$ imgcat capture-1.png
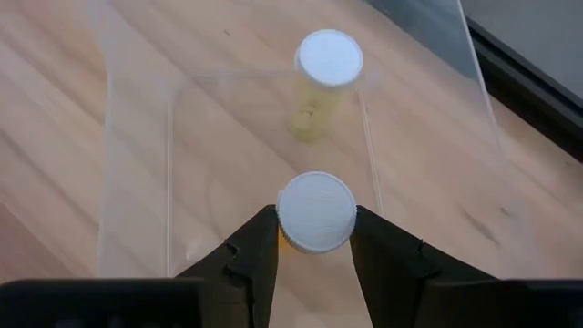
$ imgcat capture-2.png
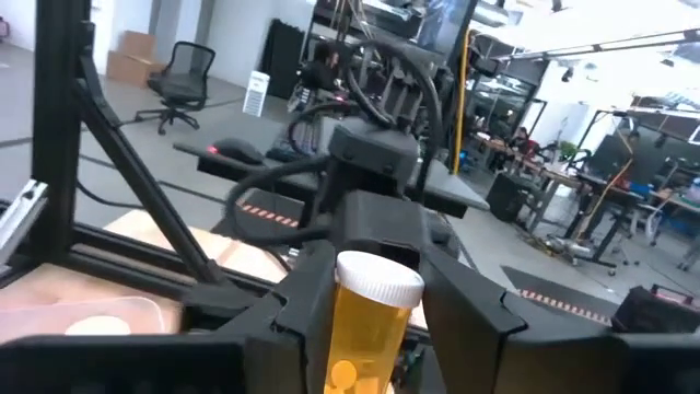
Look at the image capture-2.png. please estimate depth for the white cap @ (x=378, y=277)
0.095 meters
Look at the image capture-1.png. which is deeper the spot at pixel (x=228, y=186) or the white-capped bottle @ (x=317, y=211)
the spot at pixel (x=228, y=186)
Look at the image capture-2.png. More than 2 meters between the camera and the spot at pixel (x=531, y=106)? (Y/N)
Y
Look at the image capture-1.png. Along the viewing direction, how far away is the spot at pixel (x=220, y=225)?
0.158 meters
